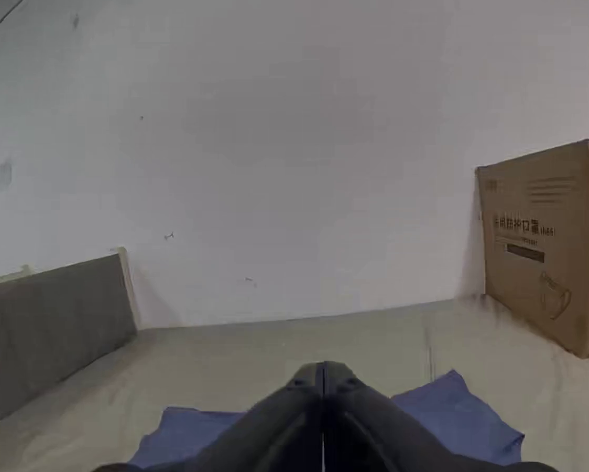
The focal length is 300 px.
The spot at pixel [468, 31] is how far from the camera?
903 millimetres
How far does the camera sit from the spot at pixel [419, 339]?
755 millimetres
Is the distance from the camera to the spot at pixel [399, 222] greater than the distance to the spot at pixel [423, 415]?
yes
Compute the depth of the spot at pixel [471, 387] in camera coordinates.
479 millimetres
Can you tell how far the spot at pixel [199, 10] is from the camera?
1074 millimetres
